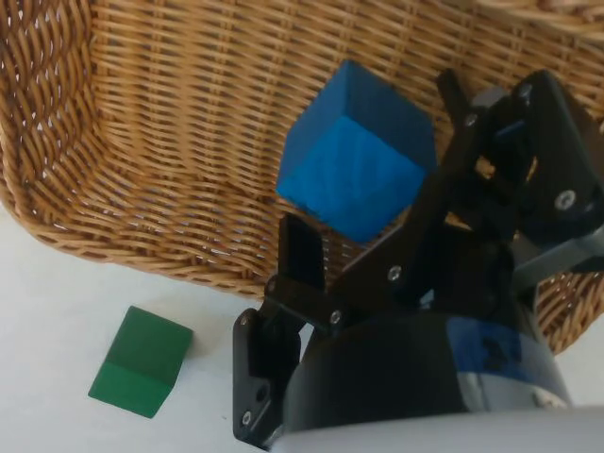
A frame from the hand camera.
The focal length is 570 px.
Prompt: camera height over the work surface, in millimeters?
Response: The camera is at 262 millimetres.

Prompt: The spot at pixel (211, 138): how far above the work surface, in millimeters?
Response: Its height is 17 millimetres.

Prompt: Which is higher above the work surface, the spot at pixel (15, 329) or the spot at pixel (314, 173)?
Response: It's the spot at pixel (314, 173).

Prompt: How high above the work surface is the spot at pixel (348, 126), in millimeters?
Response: It's 74 millimetres up.

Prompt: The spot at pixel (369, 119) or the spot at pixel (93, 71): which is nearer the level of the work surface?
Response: The spot at pixel (93, 71) is lower.

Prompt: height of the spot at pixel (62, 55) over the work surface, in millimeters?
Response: Its height is 31 millimetres.

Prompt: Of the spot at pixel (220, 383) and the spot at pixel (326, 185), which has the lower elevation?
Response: It's the spot at pixel (220, 383).

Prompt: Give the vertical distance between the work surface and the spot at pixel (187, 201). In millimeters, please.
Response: Its height is 28 millimetres.

